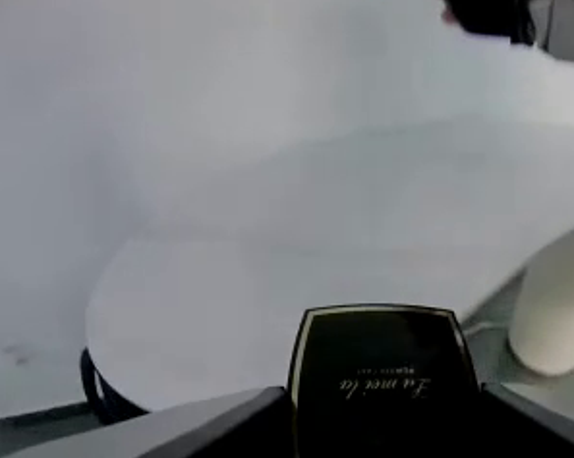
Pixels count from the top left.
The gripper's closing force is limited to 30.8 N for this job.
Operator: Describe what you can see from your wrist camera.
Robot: A black item with a pale gold border and upside-down lettering is at the bottom of the view, between dark gripper parts. Behind it is a mostly bare white surface with a rounded edge, with a whitish rounded object at the right and something dark in the top right corner.
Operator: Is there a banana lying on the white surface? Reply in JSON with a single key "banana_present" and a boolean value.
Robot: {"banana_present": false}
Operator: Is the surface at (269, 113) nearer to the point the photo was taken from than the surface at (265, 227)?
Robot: no
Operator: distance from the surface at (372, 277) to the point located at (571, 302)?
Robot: 60.6 centimeters
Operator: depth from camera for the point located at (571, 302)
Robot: That's 44.6 centimeters.
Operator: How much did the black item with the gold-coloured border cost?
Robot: I can't tell what it cost from a photo.
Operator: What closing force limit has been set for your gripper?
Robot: The gripper's closing force is limited to 30.8 N.
